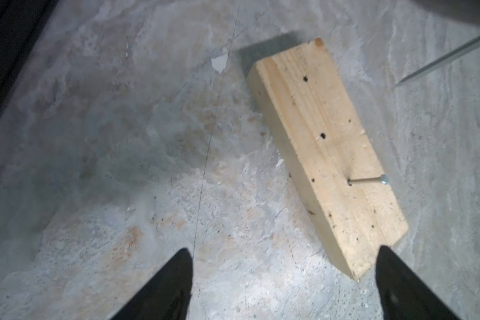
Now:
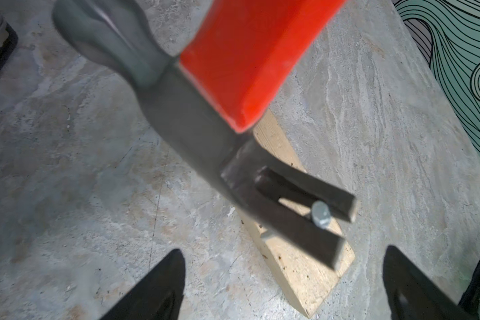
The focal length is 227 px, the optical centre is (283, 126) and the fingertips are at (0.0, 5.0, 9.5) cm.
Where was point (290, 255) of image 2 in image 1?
[341, 214]
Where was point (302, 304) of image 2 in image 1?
[349, 265]
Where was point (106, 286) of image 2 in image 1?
[161, 214]
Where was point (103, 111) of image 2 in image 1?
[159, 43]
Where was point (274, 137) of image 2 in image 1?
[333, 89]
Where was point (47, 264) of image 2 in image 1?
[110, 184]
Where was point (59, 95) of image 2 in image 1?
[118, 21]
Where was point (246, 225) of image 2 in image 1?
[294, 178]
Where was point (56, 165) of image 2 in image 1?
[116, 91]
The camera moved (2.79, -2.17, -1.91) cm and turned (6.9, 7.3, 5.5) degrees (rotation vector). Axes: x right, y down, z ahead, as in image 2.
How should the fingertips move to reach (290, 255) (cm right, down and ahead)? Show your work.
Match in image 1: (341, 214)
Lens distortion: small
Without the rotation = (341, 214) rotated by (-6.9, -7.3, -5.5) degrees = (323, 239)
Parallax in x = 323 − 290 = 33 px
Pixels from centre = 323 − 283 = 40 px
Depth = (focal length × move right − pixels from centre × move ahead) / parallax = (227 × 2.79 − 40 × (-1.91)) / 33 = (633.33 − (-76.4)) / 33 = 709.73 / 33 = 21.5 cm
Right of the camera ≈ 0.7 cm
Down from the camera ≈ 11.4 cm
From the fingertips = (right, down, depth) − fingertips = (0.7, 11.4, 21.5) − (0.0, 5.0, 9.5) = (0.7, 6.4, 12.0) cm
Is that point where the fingertips would close? no
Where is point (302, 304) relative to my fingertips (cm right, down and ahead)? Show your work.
Match in image 1: (349, 265)
Lens distortion: small
Without the rotation = (349, 265) rotated by (-6.9, -7.3, -5.5) degrees = (338, 294)
Parallax in x = 338 − 302 = 36 px
Pixels from centre = 338 − 283 = 55 px
Depth = (focal length × move right − pixels from centre × move ahead) / parallax = (227 × 2.79 − 55 × (-1.91)) / 36 = (633.33 − (-105.05)) / 36 = 738.38 / 36 = 20.5 cm
Right of the camera ≈ 1.7 cm
Down from the camera ≈ 15.1 cm
From the fingertips = (right, down, depth) − fingertips = (1.7, 15.1, 20.5) − (0.0, 5.0, 9.5) = (1.7, 10.1, 11.0) cm
Is that point where the fingertips would close? no
